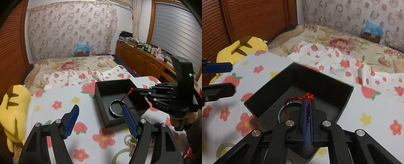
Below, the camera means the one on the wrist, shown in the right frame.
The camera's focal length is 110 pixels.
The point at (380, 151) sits 0.044 m from the camera.
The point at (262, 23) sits 0.870 m from the camera.
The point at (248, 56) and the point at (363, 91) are 0.401 m apart.
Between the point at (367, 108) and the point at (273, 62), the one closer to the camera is the point at (367, 108).
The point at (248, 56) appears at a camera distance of 0.373 m.
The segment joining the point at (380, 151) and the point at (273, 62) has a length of 0.329 m.
